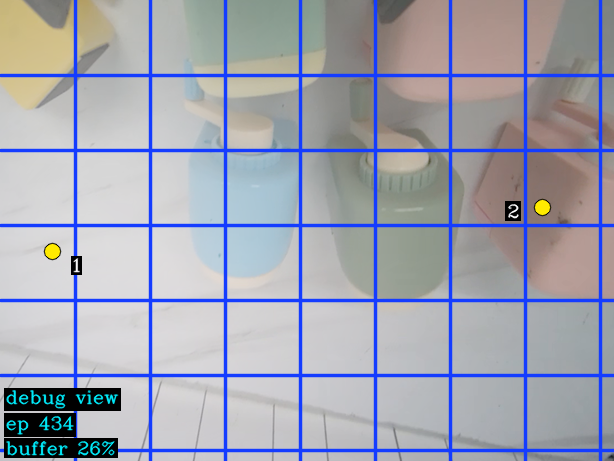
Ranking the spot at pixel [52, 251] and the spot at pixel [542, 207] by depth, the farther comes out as the spot at pixel [52, 251].
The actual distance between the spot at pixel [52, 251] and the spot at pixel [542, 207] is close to 0.323 m.
